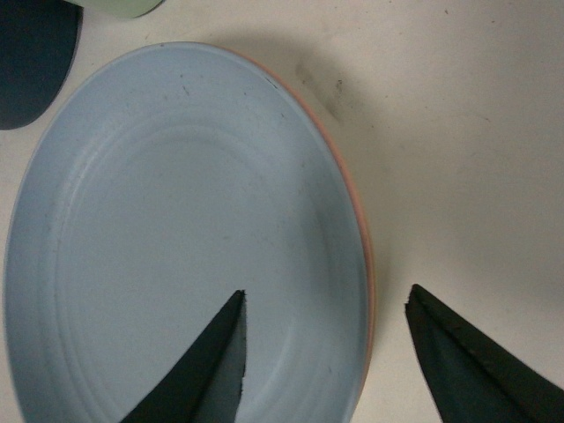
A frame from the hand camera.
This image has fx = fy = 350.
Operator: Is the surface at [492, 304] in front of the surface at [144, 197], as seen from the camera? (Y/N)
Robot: Y.
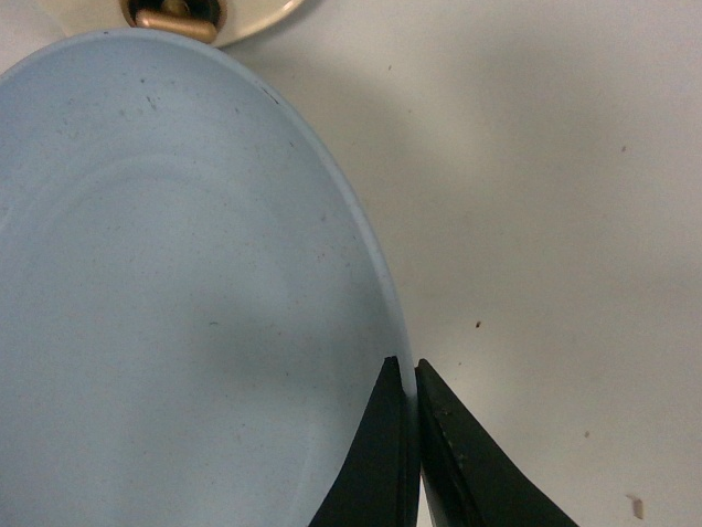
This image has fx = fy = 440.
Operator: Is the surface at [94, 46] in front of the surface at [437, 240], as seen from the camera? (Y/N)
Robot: Y.
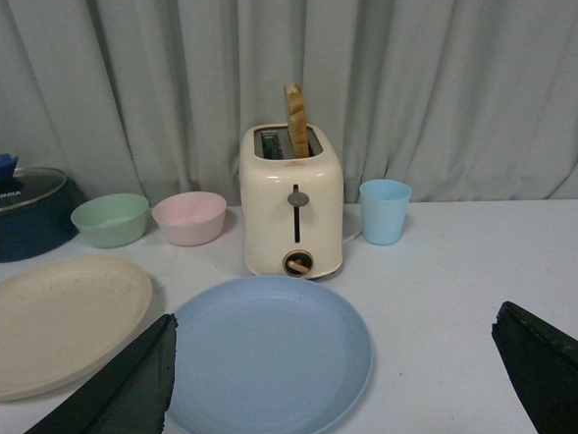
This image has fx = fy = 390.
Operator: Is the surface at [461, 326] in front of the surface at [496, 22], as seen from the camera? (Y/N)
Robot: Y.
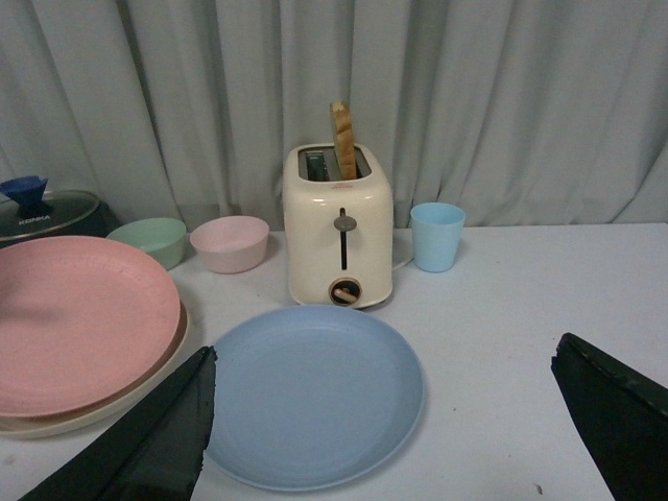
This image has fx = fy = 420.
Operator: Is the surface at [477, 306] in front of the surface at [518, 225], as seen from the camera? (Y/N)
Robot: Y.
